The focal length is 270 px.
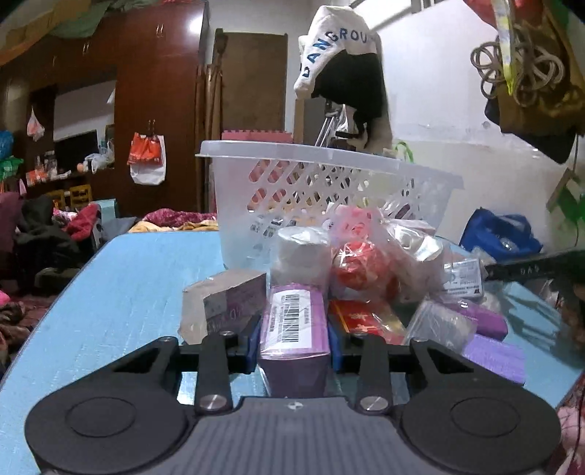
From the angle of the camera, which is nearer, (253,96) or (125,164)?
(125,164)

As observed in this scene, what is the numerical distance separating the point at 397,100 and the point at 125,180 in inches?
88.05

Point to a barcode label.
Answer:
(294, 328)

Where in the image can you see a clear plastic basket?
[321, 182]

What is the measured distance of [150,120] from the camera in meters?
1.903

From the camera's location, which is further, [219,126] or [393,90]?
[219,126]

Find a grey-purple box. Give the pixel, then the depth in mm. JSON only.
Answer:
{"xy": [223, 299], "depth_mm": 164}

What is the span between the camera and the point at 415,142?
104.1cm

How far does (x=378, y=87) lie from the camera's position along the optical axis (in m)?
1.187

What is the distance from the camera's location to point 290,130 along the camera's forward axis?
9.018 ft

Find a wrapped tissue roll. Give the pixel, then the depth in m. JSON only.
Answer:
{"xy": [301, 251], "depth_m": 0.174}

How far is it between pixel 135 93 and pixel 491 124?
2.530m

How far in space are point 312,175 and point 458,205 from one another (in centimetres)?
86.7

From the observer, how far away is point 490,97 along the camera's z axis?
17.14 inches

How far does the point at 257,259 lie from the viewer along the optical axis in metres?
0.266

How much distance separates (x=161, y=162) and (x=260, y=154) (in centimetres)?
226.4

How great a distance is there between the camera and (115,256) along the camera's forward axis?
28.2cm

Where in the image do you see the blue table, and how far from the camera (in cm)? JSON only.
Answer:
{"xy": [139, 277], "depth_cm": 24.5}

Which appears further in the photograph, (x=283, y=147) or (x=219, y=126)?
(x=219, y=126)

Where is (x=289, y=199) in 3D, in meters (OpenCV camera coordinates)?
(-0.003, -0.054, 0.239)

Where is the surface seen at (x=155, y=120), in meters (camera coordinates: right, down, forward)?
(-1.190, -1.204, 1.915)

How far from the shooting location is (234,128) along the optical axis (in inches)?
101.07
